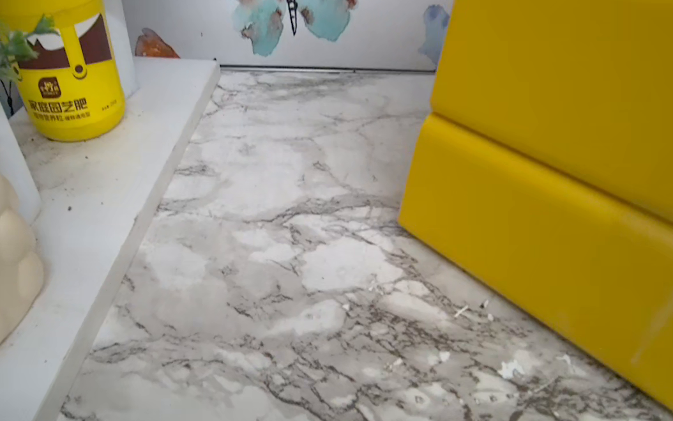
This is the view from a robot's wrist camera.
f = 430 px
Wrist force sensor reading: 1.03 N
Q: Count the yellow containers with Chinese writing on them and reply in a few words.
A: Just one container
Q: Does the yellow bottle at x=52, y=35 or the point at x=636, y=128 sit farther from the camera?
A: The yellow bottle at x=52, y=35.
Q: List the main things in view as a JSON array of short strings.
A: ["yellow container", "green leaves", "white ledge", "marble-patterned surface", "large yellow object", "butterfly picture", "cream-coloured object"]
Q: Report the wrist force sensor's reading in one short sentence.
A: The wrist force sensor reads 1.03 N.
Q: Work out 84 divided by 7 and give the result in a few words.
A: It is twelve
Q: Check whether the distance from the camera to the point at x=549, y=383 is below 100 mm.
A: No.
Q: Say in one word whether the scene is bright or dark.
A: Bright
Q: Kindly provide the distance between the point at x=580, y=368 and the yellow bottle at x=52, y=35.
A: Approximately 344 mm.
